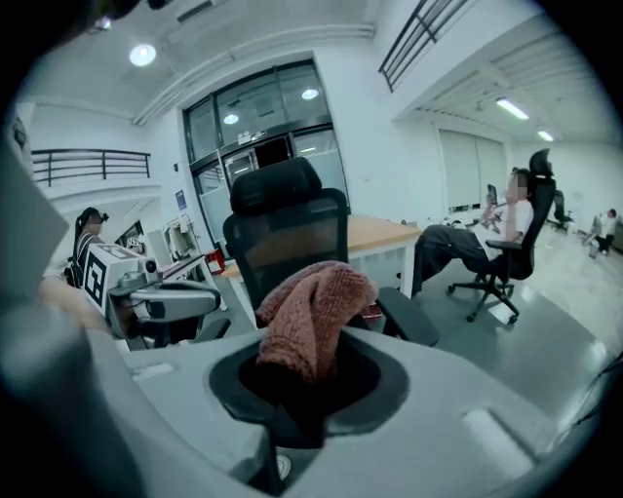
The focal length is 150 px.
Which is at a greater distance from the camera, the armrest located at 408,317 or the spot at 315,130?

The spot at 315,130 is more distant.

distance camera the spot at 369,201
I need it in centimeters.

273.6 centimeters, roughly.

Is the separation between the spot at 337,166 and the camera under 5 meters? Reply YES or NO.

YES.

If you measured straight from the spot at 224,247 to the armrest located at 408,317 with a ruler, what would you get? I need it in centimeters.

Approximately 404.8 centimeters.

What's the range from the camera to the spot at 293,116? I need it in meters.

Somewhere near 2.504 meters.

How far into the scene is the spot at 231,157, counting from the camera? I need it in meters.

Estimated at 2.743 meters.

